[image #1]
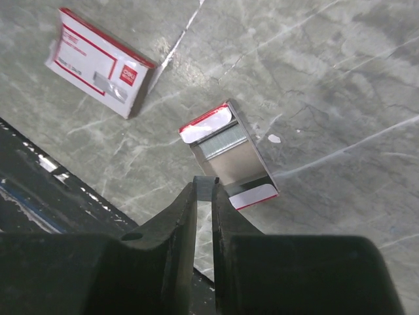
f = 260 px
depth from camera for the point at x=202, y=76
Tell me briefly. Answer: Looks like 0.162 m.
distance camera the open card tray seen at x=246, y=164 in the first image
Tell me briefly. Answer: Depth: 0.176 m.
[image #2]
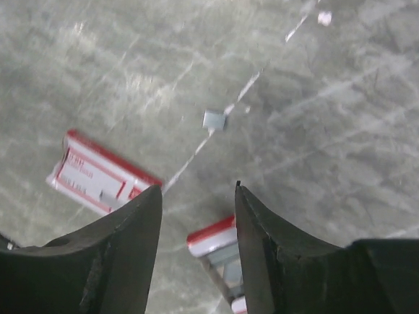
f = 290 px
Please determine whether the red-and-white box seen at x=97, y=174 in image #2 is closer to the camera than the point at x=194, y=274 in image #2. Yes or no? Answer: yes
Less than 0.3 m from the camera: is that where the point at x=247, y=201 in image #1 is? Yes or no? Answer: yes
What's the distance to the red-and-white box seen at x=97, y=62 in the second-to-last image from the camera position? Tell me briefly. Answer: 0.162 m from the camera.
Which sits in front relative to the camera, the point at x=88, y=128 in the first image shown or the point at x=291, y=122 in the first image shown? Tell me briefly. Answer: The point at x=291, y=122 in the first image shown is nearer.
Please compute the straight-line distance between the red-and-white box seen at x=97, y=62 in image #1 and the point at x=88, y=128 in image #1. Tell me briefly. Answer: Roughly 0.057 m.
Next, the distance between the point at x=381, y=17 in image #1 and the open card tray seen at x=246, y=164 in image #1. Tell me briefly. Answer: 0.109 m
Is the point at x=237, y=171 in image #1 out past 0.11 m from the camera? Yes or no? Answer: yes
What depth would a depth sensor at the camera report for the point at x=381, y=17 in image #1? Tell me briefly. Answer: 0.129 m from the camera.
